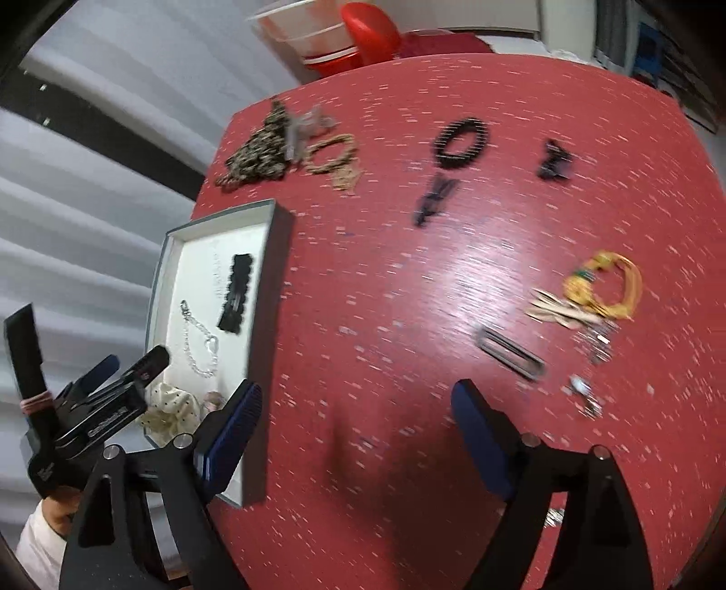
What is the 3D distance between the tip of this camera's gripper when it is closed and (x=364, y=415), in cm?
8.1

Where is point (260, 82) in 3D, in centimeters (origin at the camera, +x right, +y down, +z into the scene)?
(-29.2, -71.3, 62.1)

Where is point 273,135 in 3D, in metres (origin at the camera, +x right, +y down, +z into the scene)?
(-0.090, -0.197, 0.262)

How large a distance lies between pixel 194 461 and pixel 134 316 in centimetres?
51.6

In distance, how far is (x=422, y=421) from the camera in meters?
0.182

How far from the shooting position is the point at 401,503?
17.3cm

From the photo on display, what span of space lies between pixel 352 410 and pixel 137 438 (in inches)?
23.41

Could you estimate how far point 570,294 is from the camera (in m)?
0.152

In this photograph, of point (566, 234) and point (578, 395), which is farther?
point (566, 234)

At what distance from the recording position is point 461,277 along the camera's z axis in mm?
189

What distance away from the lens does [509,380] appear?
16.3 centimetres

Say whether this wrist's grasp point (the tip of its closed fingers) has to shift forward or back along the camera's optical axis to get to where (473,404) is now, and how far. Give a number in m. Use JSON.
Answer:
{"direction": "back", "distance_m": 0.037}

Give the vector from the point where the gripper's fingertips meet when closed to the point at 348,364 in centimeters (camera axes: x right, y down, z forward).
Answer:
(-0.5, 0.4, 8.2)

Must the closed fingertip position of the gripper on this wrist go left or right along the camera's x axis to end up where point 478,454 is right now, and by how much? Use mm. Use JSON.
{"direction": "right", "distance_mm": 42}

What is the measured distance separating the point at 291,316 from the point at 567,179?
0.269 m

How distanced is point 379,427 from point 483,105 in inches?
12.30

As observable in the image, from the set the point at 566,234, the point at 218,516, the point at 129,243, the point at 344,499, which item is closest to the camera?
the point at 566,234

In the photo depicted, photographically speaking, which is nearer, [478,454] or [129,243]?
[478,454]

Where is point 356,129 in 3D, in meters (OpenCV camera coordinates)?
(0.003, -0.195, 0.256)

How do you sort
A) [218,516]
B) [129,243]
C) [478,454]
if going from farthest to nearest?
[129,243]
[218,516]
[478,454]

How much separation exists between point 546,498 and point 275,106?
39.7 centimetres

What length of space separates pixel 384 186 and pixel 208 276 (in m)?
0.218

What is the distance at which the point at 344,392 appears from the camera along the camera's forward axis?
0.209 m

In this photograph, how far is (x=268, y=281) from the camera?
233 mm

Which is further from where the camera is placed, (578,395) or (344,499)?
(344,499)

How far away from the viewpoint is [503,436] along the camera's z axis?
0.244 ft

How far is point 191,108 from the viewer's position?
1.433 ft
